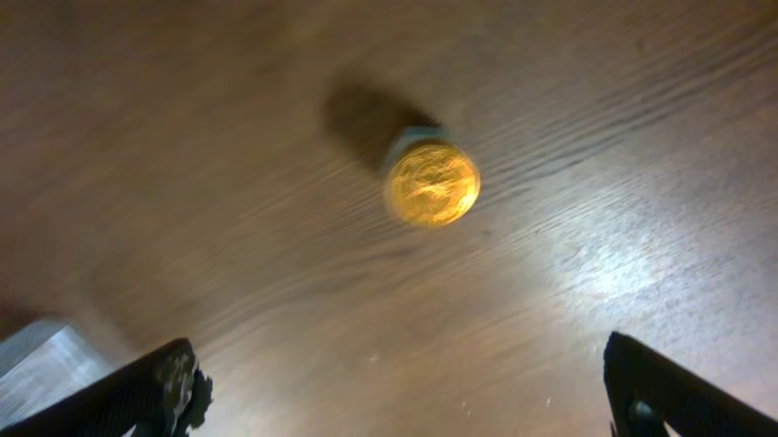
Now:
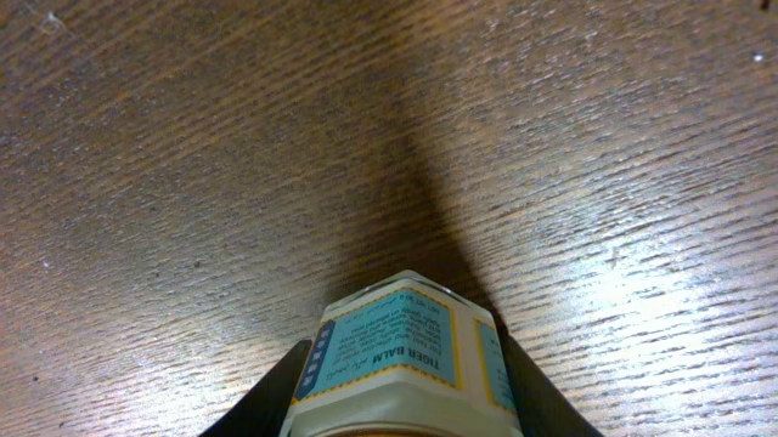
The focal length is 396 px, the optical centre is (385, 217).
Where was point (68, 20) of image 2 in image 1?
out of view
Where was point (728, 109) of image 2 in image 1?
out of view
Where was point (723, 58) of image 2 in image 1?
out of view
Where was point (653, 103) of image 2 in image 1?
out of view
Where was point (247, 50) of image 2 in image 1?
out of view
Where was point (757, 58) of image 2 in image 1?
out of view
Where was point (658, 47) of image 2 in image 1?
out of view
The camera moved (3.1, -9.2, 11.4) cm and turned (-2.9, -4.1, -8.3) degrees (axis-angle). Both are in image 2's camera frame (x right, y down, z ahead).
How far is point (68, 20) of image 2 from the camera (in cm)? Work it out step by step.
Same point in image 1: out of view, so can't triangulate
Estimated depth ≈ 7.7 cm
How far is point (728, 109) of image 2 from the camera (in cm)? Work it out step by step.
Same point in image 1: out of view, so can't triangulate
Estimated depth ≈ 7.0 cm
